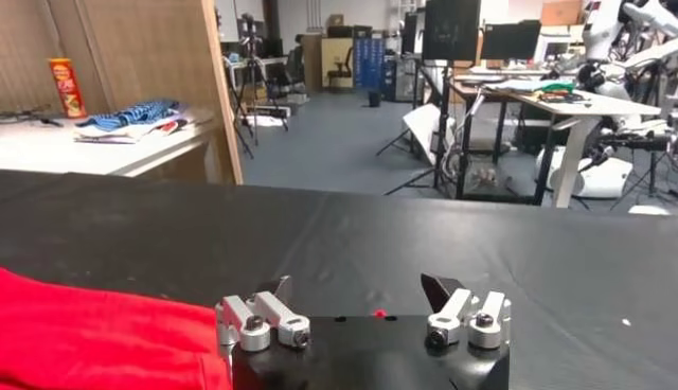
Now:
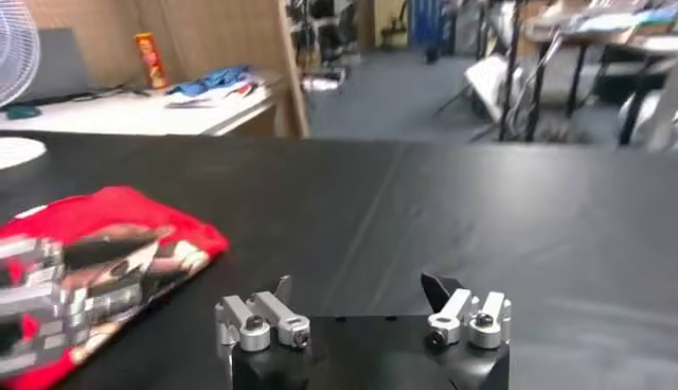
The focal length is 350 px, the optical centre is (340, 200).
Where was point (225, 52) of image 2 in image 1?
[155, 85]
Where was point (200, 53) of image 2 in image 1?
[127, 84]
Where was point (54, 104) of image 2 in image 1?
out of view
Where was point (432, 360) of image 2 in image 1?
on the gripper
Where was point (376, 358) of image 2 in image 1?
on the gripper
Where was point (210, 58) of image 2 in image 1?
[138, 90]
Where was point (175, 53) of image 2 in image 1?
[98, 82]
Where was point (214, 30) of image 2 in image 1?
[144, 61]
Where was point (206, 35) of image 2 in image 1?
[134, 66]
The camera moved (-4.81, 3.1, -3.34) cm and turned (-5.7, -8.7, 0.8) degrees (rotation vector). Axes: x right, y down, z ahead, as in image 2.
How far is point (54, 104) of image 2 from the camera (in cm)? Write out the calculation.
Same point in image 1: out of view, so can't triangulate
Depth by eye ≈ 133.5 cm
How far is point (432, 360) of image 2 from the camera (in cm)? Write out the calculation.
Same point in image 1: it moves with the camera, so can't triangulate
Depth by eye ≈ 13.9 cm
